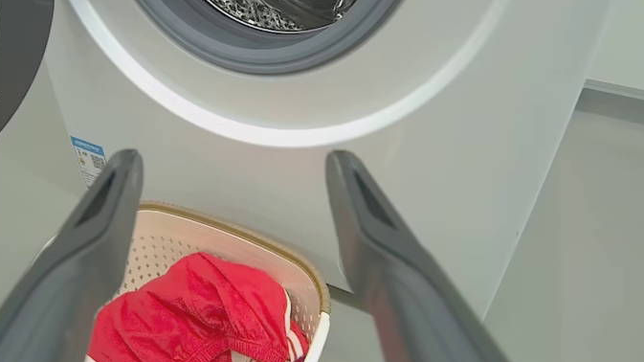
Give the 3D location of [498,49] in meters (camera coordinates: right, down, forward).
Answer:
(0.130, -0.101, 0.385)

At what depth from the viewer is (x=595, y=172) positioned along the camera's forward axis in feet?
3.00

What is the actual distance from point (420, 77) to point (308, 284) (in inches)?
9.08

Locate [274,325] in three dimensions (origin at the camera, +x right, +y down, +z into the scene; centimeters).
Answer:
(-4.9, 14.3, 47.6)

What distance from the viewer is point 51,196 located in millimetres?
748

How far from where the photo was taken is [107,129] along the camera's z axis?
0.58 m

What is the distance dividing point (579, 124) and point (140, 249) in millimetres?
888

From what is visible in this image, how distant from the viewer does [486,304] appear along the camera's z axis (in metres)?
0.55

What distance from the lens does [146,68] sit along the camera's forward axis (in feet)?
1.70

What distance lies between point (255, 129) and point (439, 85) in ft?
0.65

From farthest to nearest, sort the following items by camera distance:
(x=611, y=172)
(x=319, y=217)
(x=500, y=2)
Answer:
(x=611, y=172), (x=319, y=217), (x=500, y=2)

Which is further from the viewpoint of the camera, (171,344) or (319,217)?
(319,217)

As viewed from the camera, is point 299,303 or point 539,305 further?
point 539,305

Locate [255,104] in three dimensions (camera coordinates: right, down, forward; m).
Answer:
(-0.071, -0.083, 0.502)

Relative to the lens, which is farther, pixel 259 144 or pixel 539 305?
pixel 539 305

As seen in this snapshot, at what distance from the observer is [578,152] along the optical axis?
0.96m

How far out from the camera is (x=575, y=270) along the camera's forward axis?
28.88 inches

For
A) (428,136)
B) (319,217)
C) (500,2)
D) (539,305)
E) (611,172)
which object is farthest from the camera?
(611,172)

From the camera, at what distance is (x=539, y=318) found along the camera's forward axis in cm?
66.5

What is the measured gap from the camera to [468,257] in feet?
1.70

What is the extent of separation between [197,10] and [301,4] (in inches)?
12.80

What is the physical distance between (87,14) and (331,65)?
0.29 metres

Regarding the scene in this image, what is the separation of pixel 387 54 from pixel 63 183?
634mm
